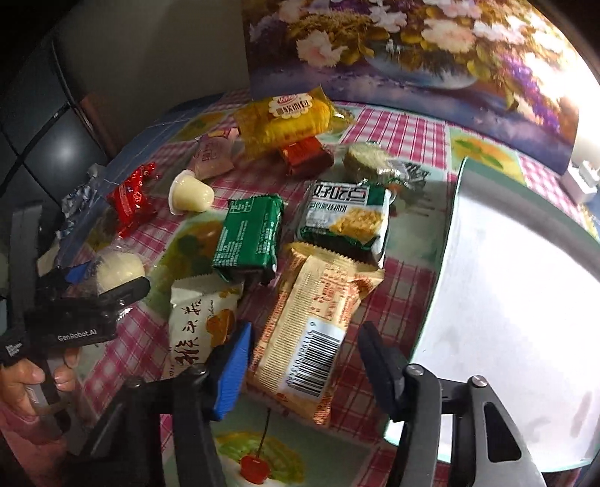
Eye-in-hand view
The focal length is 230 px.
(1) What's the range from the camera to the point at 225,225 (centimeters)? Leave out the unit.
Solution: 17.2
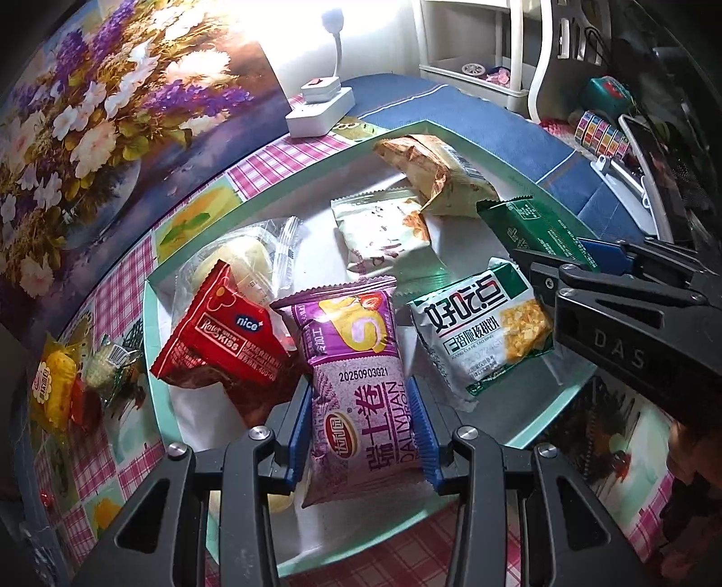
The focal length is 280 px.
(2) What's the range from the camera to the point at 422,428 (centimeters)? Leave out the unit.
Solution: 8.8
